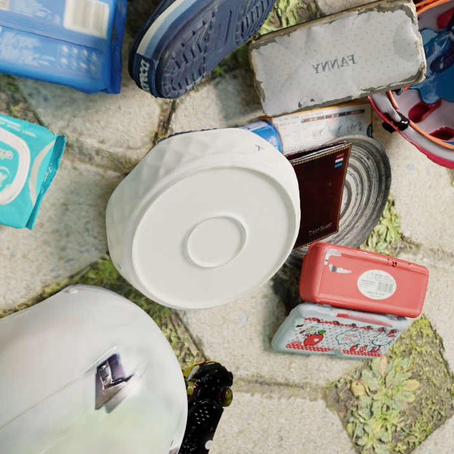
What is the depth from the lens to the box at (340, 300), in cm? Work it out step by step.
Edge pixels: (299, 284), (421, 312)
Actual span across the view ≈ 16.1 cm
Span in the image = √((421 - 299)² + (312 - 284)²) = 125 px
Focal length ≈ 580 px
Depth = focal length × actual span / span in the image = 580 × 16.1 / 125 = 74.7 cm
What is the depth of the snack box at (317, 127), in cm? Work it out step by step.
Edge pixels: (278, 135), (372, 119)
Actual span across the view ≈ 11.3 cm
Span in the image = √((372 - 278)² + (135 - 119)²) = 95 px
Depth = focal length × actual span / span in the image = 580 × 11.3 / 95 = 69.0 cm
